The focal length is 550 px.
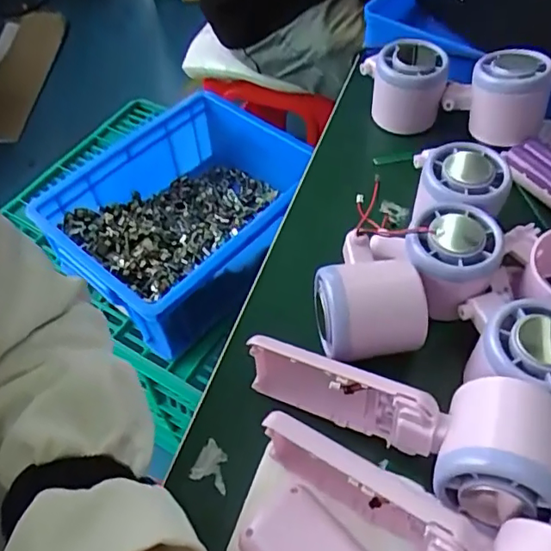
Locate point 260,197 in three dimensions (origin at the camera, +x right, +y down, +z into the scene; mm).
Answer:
(-23, -118, 829)

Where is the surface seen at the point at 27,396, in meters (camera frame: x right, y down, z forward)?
(-0.137, 0.067, 0.301)

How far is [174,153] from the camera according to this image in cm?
84.3

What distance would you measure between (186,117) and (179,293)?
11.98 inches

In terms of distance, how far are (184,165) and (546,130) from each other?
0.56 metres

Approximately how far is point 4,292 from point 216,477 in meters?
0.16

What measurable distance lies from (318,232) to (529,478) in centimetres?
27.1

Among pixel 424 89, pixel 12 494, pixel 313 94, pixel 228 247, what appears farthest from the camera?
pixel 313 94

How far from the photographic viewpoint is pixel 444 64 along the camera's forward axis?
413mm

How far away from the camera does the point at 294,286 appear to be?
1.450 ft

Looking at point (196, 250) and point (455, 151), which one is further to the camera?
point (196, 250)

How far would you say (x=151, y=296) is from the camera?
0.65 metres

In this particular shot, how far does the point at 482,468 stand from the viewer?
236 millimetres

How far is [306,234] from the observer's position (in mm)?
469

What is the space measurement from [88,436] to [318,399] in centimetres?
12.6

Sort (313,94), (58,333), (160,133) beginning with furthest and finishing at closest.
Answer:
(313,94) > (160,133) > (58,333)

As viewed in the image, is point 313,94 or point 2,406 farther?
point 313,94

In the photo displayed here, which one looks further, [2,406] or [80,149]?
[80,149]

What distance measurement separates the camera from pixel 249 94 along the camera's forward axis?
0.99 meters

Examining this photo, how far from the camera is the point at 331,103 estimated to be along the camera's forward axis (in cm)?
88.3

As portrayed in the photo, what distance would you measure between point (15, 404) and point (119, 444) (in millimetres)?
62

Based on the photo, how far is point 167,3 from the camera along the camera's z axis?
174.0 centimetres

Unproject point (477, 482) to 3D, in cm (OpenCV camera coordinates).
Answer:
(8.9, 9.1, 24.0)
